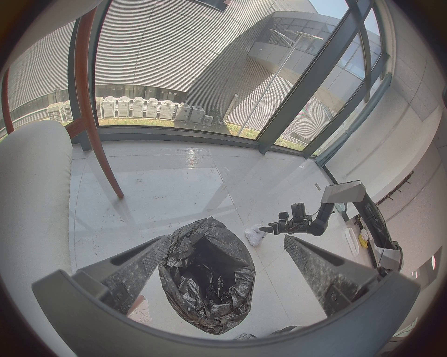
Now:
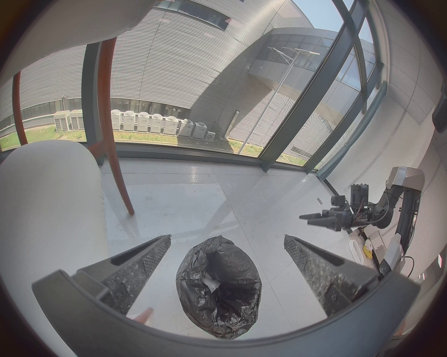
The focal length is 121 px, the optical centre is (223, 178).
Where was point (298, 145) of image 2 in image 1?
[297, 130]
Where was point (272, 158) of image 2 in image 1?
[270, 141]
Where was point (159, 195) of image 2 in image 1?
[151, 178]
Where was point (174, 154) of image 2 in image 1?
[167, 135]
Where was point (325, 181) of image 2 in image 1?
[323, 167]
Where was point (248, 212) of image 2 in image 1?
[244, 196]
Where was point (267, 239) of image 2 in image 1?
[263, 223]
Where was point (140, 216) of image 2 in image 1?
[129, 200]
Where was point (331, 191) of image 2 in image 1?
[330, 178]
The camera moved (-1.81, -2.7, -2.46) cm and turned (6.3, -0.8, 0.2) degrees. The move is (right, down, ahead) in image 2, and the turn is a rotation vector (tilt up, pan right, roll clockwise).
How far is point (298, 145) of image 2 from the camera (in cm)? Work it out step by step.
Same point in image 1: (297, 130)
Lens distortion: too large to triangulate
Depth by eye ≈ 147.7 cm
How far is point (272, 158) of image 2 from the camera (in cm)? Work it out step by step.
Same point in image 1: (270, 141)
Lens distortion: small
Without the rotation = (270, 141) rotated by (-6.3, 0.8, -0.2) degrees = (271, 155)
Shift in y = 155 - 158 = -3 px, too small to triangulate
Depth by eye ≈ 120.4 cm
